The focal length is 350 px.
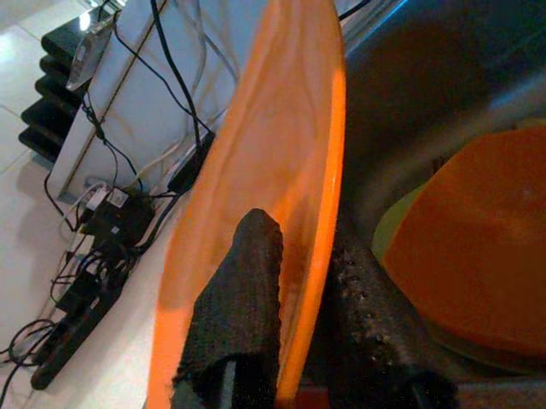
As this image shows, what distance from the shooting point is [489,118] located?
14.55 inches

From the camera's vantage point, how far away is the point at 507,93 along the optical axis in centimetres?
35.8

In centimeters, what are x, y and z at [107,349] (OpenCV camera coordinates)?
(-21.2, 19.0, 43.4)

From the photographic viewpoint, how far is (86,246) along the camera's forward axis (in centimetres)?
71.4

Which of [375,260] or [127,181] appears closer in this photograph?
[375,260]

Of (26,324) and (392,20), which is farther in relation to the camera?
(26,324)

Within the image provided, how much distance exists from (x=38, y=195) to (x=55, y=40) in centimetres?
40.9

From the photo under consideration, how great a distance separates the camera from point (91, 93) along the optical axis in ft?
1.894

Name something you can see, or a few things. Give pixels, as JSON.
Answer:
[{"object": "pale dish", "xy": [401, 230]}]

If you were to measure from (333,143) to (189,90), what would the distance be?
20.23 inches

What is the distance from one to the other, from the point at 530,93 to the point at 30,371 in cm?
88.3

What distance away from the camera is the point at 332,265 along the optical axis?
7.0cm

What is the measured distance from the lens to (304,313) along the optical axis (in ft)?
0.219

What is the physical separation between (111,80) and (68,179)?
367 millimetres

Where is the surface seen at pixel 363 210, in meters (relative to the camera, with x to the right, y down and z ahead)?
(0.114, 0.010, 0.432)

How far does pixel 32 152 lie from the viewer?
2.849 feet

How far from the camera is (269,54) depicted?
0.193 metres

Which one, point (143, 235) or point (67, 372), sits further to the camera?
point (143, 235)
